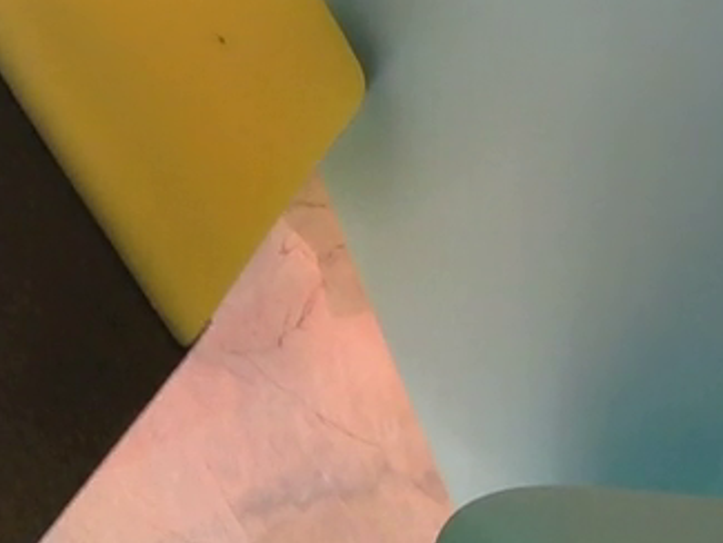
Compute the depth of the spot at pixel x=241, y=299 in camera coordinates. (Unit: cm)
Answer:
15.0 cm.
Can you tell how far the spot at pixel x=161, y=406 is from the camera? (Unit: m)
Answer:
0.197 m.
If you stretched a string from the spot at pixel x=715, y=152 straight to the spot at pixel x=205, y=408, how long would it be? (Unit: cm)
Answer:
12.7 cm.
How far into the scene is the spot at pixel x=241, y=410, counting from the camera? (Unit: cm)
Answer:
16.6 cm.
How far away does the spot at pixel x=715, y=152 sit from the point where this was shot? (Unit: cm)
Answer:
7.3 cm.
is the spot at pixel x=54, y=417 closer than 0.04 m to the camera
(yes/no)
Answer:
No.
